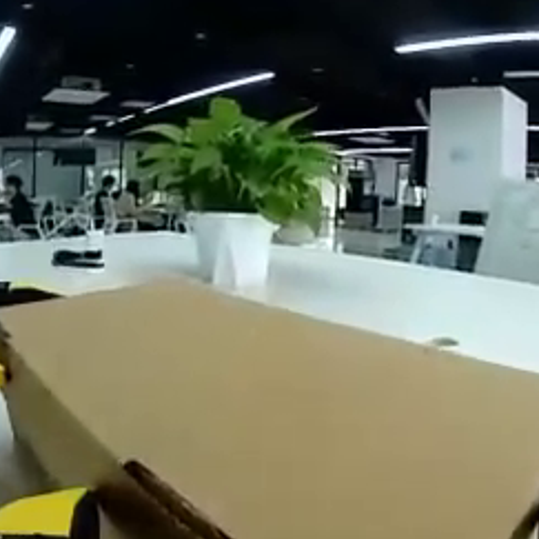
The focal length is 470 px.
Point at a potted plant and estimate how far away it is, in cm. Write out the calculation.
Pixel: (242, 171)
Edge pixels: (192, 212), (314, 140)
Span in the image = sqrt((314 - 192)**2 + (212 - 140)**2) = 142 px
Real span ~ 25.4 cm
Depth = focal length * real span / span in the image = 470 * 25.4 / 142 = 84.1 cm
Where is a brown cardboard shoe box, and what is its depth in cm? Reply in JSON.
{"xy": [320, 486], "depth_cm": 10.6}
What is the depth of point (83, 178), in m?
5.50
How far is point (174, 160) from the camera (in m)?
0.80
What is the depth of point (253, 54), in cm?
444.3
